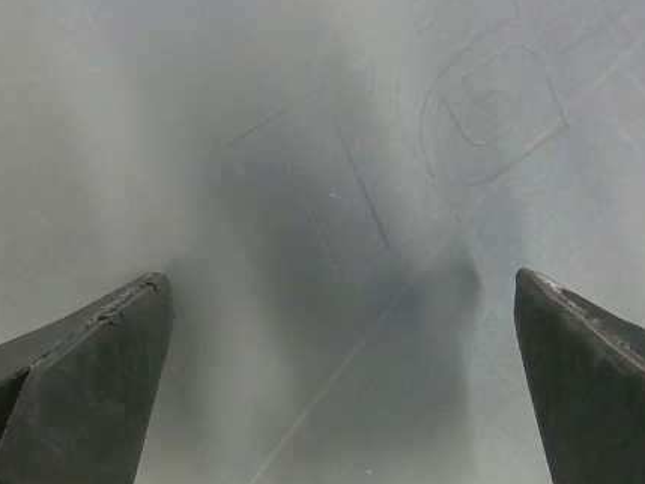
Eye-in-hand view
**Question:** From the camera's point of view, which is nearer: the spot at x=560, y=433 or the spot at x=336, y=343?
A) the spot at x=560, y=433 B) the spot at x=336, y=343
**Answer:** A

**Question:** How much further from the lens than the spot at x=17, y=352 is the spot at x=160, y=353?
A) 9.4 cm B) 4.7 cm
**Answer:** B

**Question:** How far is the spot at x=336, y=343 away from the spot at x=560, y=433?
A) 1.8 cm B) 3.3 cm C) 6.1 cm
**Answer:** C

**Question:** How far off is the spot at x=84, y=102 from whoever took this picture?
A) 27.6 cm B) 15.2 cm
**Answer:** B

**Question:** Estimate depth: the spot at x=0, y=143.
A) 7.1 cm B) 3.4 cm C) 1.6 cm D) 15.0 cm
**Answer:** D

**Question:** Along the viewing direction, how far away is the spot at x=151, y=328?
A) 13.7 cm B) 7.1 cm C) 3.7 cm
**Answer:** A

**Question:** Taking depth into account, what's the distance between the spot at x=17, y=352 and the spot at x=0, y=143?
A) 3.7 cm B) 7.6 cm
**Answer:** B

